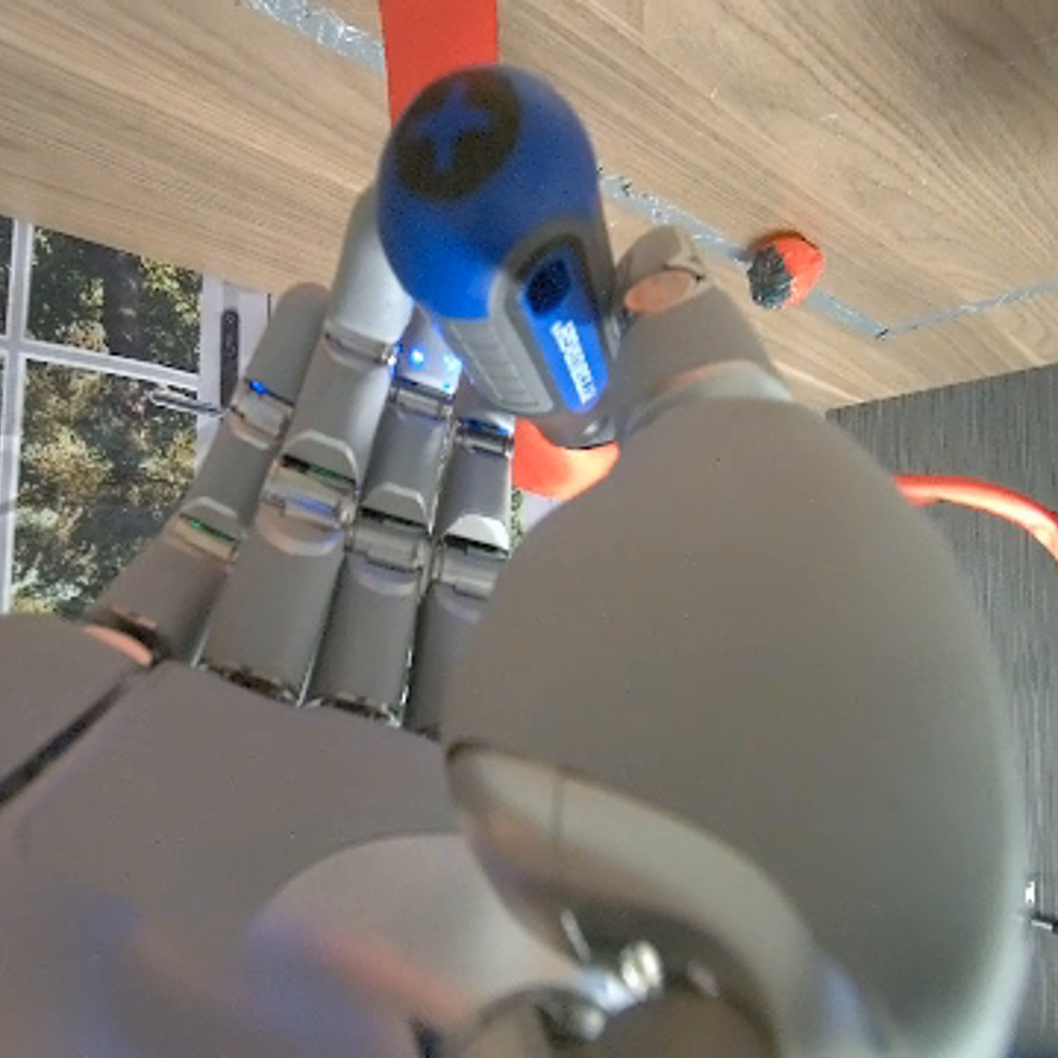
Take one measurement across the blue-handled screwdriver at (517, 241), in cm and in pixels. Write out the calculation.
Actual span ≈ 3.0 cm
Opposite edges: (389, 262), (603, 228)
Span in the image = √((603 - 389)² + (262 - 228)²) = 217 px
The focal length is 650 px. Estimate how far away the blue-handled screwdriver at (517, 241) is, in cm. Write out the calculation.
Depth = focal length × actual span / span in the image = 650 × 3.0 / 217 = 9.0 cm
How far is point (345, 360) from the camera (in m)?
0.118
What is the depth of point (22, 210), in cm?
42.6
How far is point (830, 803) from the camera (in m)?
0.046
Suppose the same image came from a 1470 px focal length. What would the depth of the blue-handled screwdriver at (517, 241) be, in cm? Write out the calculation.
Depth = focal length × actual span / span in the image = 1470 × 3.0 / 217 = 20.3 cm
